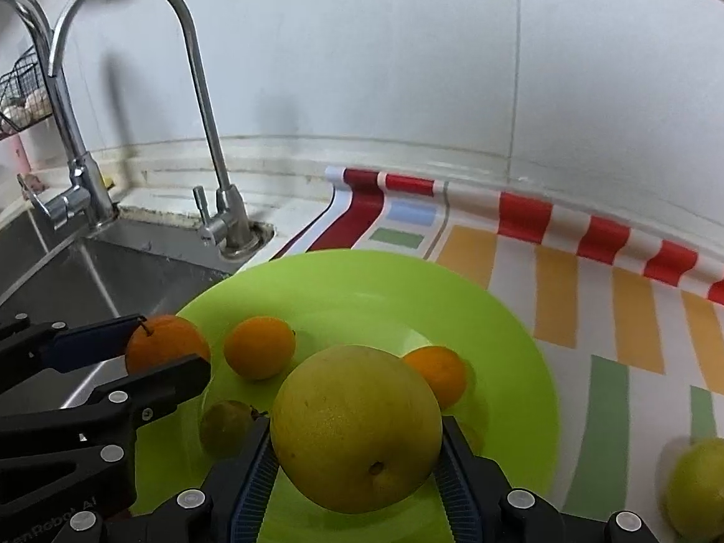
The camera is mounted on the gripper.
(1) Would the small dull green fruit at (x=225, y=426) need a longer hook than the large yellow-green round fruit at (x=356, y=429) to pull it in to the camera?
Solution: yes
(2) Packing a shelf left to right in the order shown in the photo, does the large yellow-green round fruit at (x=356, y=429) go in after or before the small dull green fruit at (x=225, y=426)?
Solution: after
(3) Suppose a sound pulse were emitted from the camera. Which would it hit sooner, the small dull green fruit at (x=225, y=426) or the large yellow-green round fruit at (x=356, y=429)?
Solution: the large yellow-green round fruit
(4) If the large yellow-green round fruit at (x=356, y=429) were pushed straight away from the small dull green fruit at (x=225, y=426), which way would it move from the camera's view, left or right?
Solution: right
